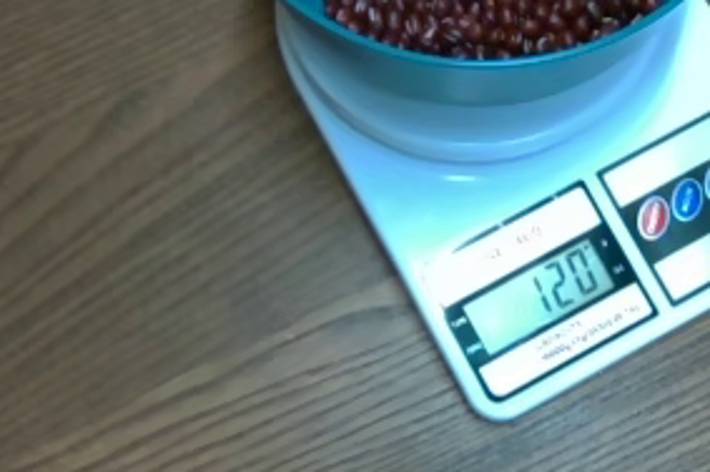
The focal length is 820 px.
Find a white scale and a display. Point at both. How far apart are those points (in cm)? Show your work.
White scale: pixel (588, 209), depth: about 29.5 cm
Display: pixel (565, 282), depth: about 29.2 cm
Difference in the image plane: about 2.8 cm
Depth difference = 29.5 - 29.2 = 0.3 cm
Distance = sqrt(difference in the image plane^2 + depth difference^2) = sqrt(2.8^2 + 0.3^2) = 2.8 cm
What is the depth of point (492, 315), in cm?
29.0
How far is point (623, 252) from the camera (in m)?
0.294
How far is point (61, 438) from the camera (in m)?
0.303
